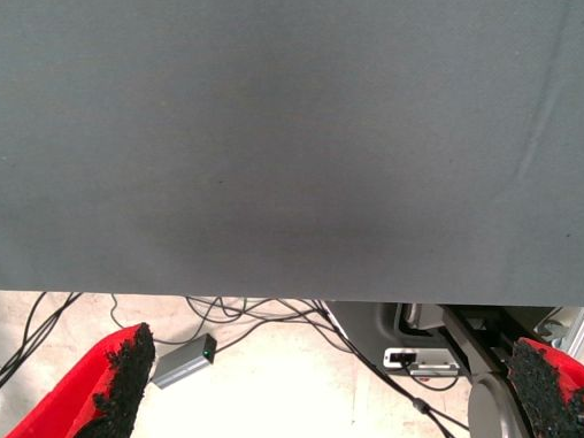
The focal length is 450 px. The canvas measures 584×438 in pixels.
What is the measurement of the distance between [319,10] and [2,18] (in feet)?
0.38

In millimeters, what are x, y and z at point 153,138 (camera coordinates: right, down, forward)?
(-57, -33, 185)

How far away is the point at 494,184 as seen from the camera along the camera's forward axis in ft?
0.64

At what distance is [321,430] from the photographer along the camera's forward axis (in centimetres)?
155.4

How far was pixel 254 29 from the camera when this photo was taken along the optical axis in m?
0.17

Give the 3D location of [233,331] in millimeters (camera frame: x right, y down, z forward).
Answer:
(-178, 346, 1356)

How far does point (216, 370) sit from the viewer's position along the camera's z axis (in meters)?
1.43

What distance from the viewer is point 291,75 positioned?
0.570 ft

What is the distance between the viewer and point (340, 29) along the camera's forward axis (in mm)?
166

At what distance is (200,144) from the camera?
18.6 centimetres

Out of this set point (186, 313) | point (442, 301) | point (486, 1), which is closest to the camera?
point (486, 1)

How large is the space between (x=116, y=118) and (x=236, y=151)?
4.9 cm

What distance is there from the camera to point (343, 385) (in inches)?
57.11

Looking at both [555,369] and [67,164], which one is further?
[67,164]

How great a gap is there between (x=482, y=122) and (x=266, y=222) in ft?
0.33

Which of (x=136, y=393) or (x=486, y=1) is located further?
(x=486, y=1)

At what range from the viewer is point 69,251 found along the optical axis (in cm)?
21.0

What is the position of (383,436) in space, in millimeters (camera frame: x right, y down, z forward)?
(329, 782, 1564)

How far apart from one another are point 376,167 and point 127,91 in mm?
105

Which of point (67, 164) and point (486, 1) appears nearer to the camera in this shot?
point (486, 1)

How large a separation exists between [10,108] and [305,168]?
0.12 meters

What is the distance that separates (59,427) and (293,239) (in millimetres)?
148

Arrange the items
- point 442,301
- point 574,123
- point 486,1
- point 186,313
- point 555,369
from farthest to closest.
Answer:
1. point 186,313
2. point 442,301
3. point 574,123
4. point 486,1
5. point 555,369
